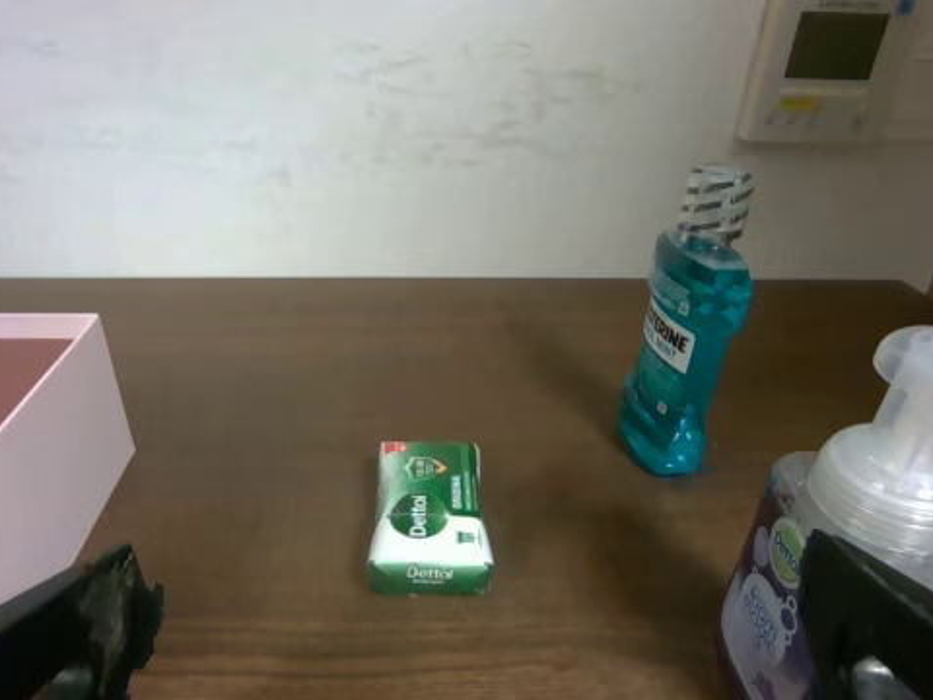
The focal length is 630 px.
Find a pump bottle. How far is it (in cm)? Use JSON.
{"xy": [877, 489], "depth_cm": 19.3}
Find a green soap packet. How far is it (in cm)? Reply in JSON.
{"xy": [428, 557], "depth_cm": 28.5}
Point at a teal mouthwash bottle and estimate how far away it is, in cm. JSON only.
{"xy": [700, 279], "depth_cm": 32.8}
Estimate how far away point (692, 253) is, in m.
0.333
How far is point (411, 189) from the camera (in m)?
0.589
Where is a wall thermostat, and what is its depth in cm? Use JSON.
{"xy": [830, 47], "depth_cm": 54.9}
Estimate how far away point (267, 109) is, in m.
0.544
